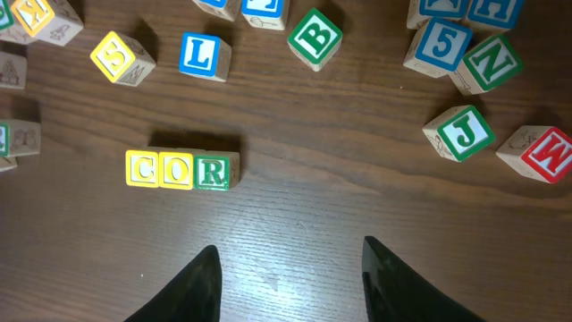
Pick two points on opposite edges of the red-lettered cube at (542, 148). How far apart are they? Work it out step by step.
True size ≈ 3.9 cm
Endpoints: (522, 174), (559, 129)
Apparent size = √((559 − 522)² + (174 − 129)²) = 58 px
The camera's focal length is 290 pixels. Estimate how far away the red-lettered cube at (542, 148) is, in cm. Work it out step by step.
Distance from the camera = focal length × true size / apparent size = 290 × 3.9 / 58 = 19.5 cm
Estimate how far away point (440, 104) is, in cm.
23.0
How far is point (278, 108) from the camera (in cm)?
24.8
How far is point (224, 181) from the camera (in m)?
0.23
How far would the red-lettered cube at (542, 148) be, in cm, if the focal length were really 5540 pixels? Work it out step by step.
Distance from the camera = focal length × true size / apparent size = 5540 × 3.9 / 58 = 372.5 cm
